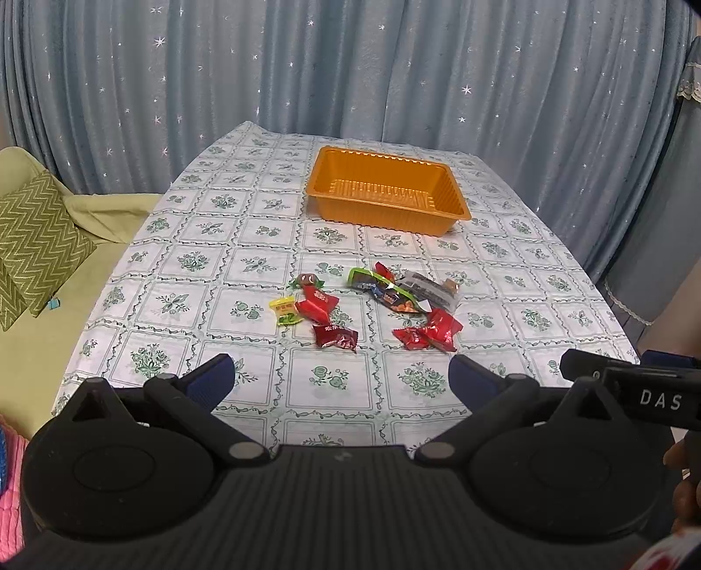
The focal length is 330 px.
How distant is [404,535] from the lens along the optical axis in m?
0.039

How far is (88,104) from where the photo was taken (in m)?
0.771

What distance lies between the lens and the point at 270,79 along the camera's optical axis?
84.3cm

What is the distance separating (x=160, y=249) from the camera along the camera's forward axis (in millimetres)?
455

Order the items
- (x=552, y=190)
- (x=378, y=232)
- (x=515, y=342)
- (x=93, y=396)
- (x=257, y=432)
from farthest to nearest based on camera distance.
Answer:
(x=552, y=190) → (x=378, y=232) → (x=515, y=342) → (x=257, y=432) → (x=93, y=396)

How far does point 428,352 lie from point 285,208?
36.1 cm

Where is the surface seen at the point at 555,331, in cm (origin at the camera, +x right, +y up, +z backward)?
(31.5, -7.9, -40.4)

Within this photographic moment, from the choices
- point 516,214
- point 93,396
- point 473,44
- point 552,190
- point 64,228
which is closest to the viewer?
point 93,396

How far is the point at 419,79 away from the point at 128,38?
965 mm

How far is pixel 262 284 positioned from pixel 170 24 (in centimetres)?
89.9

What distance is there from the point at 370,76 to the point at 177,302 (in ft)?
2.656

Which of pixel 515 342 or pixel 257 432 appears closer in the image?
pixel 257 432

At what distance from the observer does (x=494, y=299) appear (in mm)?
447

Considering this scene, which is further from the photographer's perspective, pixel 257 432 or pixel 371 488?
pixel 257 432

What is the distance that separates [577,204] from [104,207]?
6.346ft

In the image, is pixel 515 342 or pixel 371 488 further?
pixel 515 342

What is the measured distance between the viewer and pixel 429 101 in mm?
918

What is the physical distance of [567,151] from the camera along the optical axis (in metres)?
0.965

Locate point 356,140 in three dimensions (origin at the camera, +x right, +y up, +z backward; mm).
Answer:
(45, 415, -934)

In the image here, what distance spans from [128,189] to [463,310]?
121.5 cm

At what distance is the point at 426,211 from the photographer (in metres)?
0.500

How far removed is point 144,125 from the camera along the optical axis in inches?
34.22

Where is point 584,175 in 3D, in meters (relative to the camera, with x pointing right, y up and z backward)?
(1.059, 0.444, -1.090)
